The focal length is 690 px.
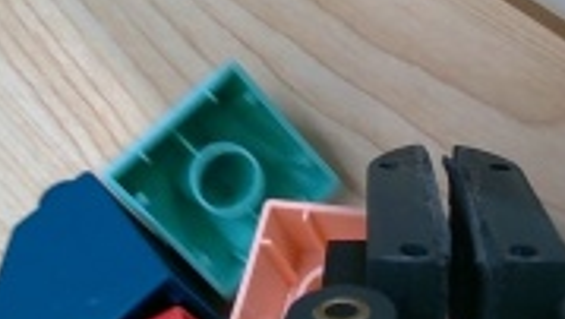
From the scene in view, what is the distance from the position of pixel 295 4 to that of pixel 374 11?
0.021 m

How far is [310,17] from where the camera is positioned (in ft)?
0.567

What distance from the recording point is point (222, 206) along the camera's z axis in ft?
0.426

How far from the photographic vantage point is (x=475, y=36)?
0.506 feet

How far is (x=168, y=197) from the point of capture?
13.1 centimetres

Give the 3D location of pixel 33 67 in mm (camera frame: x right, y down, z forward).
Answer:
(-65, -24, 194)

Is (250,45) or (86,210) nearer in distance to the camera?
(86,210)

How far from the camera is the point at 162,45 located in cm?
18.3

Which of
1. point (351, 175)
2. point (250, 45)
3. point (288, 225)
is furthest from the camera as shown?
point (250, 45)

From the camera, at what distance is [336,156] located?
0.149m

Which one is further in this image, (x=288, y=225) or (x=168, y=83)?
(x=168, y=83)

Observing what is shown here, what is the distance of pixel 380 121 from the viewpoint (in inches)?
5.90

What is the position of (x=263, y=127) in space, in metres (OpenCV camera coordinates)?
(-0.003, -0.006, 0.132)

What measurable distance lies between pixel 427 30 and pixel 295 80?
33mm

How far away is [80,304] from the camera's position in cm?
11.1

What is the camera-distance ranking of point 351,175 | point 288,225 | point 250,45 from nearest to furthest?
point 288,225 → point 351,175 → point 250,45

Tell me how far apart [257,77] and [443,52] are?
4.5 centimetres

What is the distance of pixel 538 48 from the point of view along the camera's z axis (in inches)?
5.80

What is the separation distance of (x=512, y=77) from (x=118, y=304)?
0.304 feet

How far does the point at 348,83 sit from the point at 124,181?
57mm

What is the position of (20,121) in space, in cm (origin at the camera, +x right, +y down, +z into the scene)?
(-6.5, -0.9, 18.4)

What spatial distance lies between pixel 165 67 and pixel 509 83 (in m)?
0.085
